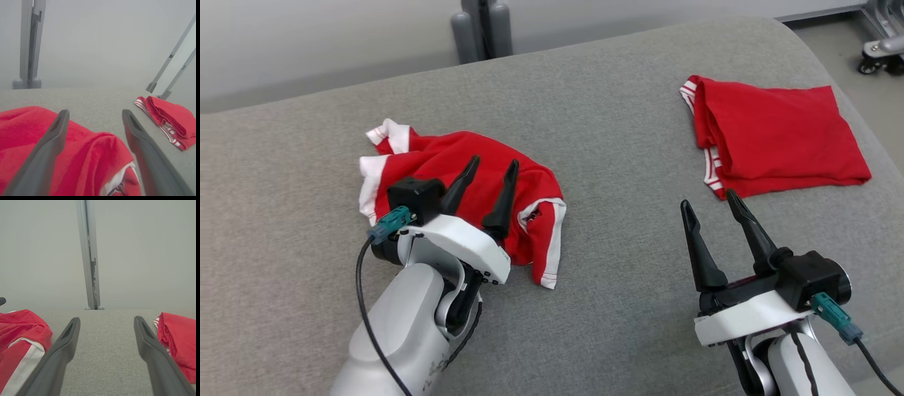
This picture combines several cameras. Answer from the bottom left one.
Prompt: What's the z-distance of the point at [117, 278] from the camera? Reply in plain English.
Response: From the lens, the point at [117, 278] is about 68.6 cm away.

Prompt: Tell me how far into the scene the point at [27, 352] sits, measured from the camera. Reply in plain English.
Response: The point at [27, 352] lies at roughly 19.4 cm from the camera.

Prompt: Which one is more in the foreground, the point at [58, 319] or the point at [58, 274]? Reply in plain English.
Response: Of the point at [58, 319] and the point at [58, 274], the shallower in depth is the point at [58, 319].

Prompt: Estimate how far from the lens the point at [192, 370] is. Reply in plain English.
Response: Looking through the camera, the point at [192, 370] is about 18.7 cm away.

Prompt: Let me know whether the point at [190, 375] is farther from the camera than 7.9 cm.
Response: Yep.

Prompt: From the camera, how far is the point at [120, 335]? Reply in plain English.
Response: From the viewpoint of this photo, the point at [120, 335] is 30.3 cm away.

